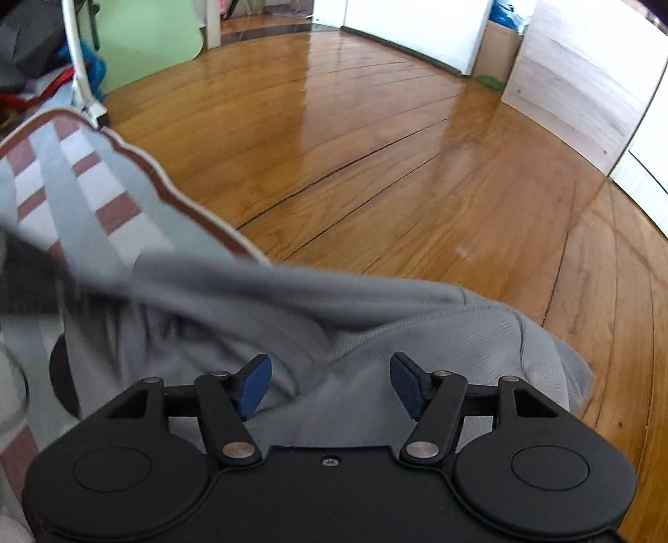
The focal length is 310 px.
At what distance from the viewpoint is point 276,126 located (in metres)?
0.41

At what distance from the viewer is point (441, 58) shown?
87.2 centimetres

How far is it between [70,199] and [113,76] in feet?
2.00

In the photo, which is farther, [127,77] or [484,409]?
[127,77]

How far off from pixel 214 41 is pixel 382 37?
2.264 feet

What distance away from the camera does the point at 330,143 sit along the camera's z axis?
396 millimetres

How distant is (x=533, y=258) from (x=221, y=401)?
1.246ft

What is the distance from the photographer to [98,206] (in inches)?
11.61

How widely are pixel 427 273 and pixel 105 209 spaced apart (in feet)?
1.20

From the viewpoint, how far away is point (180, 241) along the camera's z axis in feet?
0.90

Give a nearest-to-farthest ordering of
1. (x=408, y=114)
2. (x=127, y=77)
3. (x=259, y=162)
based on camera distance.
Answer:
(x=259, y=162), (x=408, y=114), (x=127, y=77)

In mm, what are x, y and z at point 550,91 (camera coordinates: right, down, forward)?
(696, -623, 630)

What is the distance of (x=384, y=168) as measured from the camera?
0.37 meters

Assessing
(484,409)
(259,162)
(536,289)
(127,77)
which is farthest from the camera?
(127,77)

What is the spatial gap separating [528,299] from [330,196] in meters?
0.24

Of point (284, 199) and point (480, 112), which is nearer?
point (284, 199)

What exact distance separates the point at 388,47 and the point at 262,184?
37.90 inches

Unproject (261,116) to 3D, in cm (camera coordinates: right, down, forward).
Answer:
(-10.3, -27.5, 43.0)

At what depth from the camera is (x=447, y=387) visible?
0.08 m

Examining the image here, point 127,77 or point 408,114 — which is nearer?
point 408,114

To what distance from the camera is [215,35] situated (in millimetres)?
776

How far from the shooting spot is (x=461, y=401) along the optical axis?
2.91 inches

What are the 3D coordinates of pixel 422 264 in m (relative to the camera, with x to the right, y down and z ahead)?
(0.091, -0.026, 0.291)
